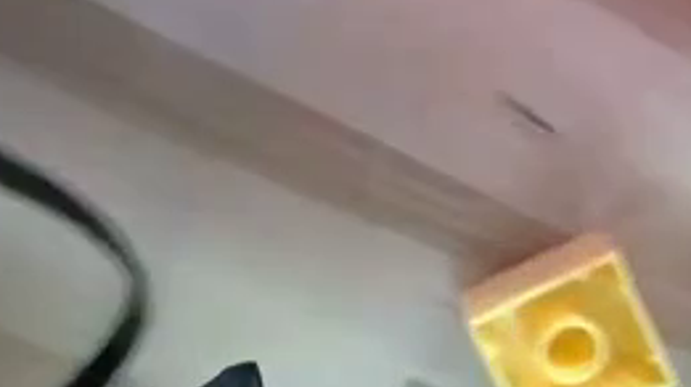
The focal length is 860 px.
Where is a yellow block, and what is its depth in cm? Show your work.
Position in the image: (559, 322)
Opposite edges: (492, 378), (641, 303)
Size in pixels = √((641 − 492)² + (378 − 303)²) = 167 px
Actual size ≈ 3.2 cm
Depth = focal length × actual size / size in pixels = 860 × 3.2 / 167 = 16.5 cm
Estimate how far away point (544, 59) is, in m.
0.175
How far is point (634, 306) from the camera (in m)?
0.165
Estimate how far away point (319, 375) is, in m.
0.190
